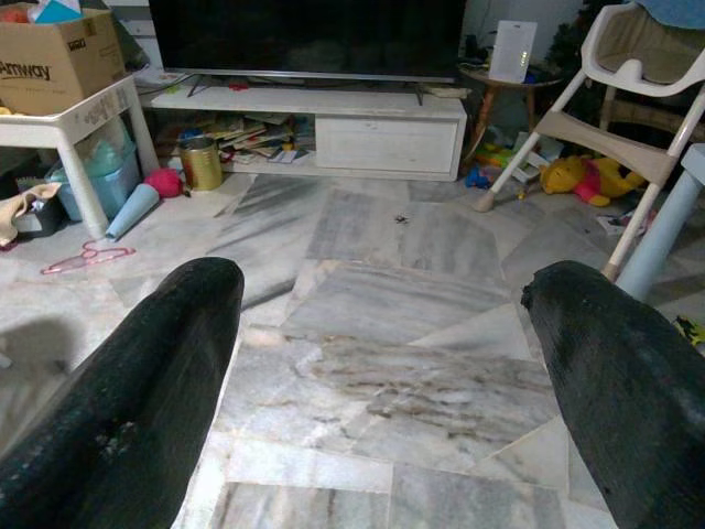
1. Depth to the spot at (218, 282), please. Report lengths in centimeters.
9.0 centimeters.
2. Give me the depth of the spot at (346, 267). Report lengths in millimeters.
Somewhere near 1332 millimeters.
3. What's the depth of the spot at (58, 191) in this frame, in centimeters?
141.2 centimeters from the camera.
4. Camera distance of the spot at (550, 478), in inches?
Close to 33.1 inches.
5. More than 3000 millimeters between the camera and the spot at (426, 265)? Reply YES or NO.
NO
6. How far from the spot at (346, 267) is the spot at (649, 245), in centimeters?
That's roughly 78.0 centimeters.
